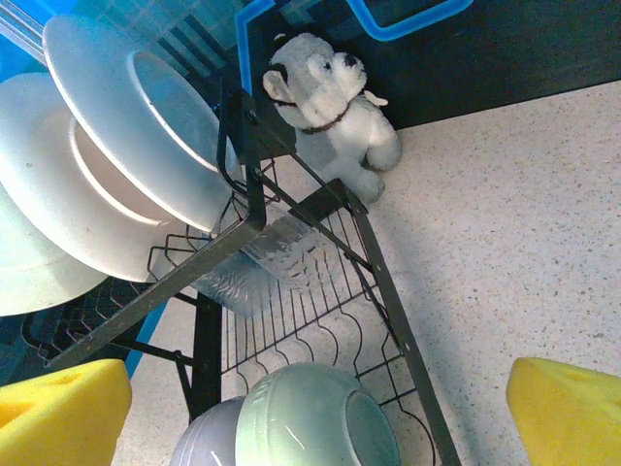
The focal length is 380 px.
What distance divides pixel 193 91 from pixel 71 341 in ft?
0.85

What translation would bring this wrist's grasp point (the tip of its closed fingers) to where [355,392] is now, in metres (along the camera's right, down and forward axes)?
(0.033, 0.089, 0.208)

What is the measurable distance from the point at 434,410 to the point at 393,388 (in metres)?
0.06

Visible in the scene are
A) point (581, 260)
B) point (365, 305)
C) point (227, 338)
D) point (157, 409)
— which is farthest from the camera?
point (157, 409)

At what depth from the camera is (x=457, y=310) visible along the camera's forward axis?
39.2 centimetres

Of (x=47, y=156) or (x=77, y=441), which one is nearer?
(x=77, y=441)

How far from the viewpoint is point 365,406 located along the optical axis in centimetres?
29.8

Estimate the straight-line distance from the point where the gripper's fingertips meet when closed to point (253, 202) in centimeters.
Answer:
19.0

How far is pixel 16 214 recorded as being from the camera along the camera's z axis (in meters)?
0.30

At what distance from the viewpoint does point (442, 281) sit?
418 mm

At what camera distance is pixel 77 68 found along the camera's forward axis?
225 mm

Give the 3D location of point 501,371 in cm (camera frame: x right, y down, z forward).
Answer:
(17.0, 12.1, 33.9)

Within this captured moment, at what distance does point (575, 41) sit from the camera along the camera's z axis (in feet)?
1.26

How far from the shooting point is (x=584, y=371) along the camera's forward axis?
8.1 centimetres

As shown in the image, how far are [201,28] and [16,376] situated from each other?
65.7 centimetres

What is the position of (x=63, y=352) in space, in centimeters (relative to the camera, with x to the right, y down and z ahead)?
(-22.0, 10.3, 33.3)

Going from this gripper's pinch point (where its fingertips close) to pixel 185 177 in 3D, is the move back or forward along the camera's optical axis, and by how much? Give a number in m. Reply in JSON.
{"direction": "forward", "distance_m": 0.163}

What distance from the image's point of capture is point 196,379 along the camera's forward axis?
48.6cm

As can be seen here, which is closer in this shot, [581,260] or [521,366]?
[521,366]

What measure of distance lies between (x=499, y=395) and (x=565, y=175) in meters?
0.23

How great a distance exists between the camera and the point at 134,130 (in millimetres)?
235

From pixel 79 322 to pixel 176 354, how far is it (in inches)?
5.93

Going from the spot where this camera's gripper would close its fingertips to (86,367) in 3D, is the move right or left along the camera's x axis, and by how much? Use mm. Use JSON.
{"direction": "left", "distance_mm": 52}

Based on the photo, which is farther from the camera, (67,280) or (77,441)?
(67,280)

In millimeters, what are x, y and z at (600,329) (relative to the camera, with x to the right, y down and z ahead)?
(237, 76, 309)

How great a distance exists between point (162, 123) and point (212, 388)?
36.9 cm

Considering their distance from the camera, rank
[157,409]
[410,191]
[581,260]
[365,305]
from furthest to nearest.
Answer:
1. [157,409]
2. [410,191]
3. [365,305]
4. [581,260]
